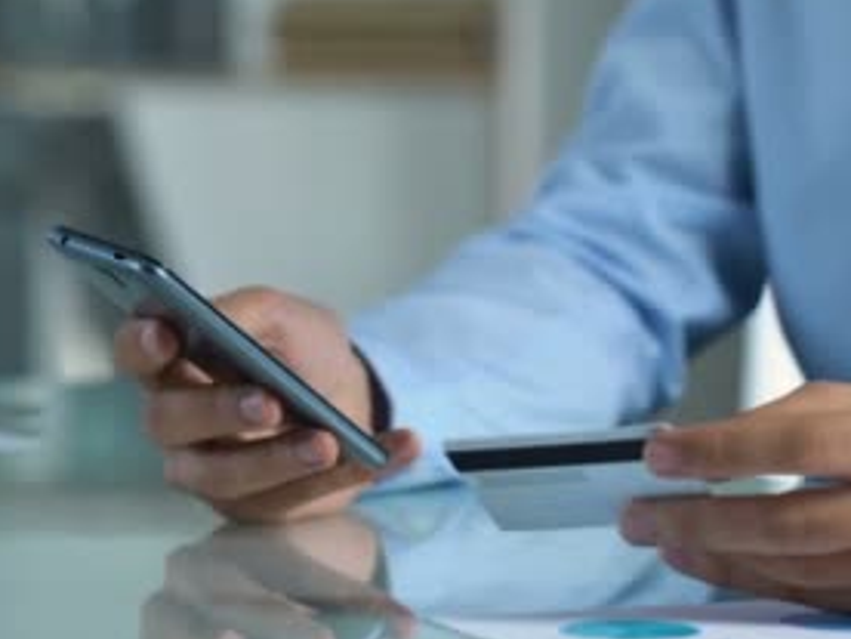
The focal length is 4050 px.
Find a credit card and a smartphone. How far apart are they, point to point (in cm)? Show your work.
Credit card: pixel (565, 476), depth ≈ 112.4 cm
Smartphone: pixel (208, 334), depth ≈ 122.1 cm
Difference across the image ≈ 11.0 cm
Depth difference = 122.1 − 112.4 = 9.7 cm
Distance = √(difference across the image² + depth difference²) = √(11.0² + 9.7²) = 14.7 cm
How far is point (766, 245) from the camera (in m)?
1.639
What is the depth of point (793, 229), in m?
1.613
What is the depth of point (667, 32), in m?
1.678
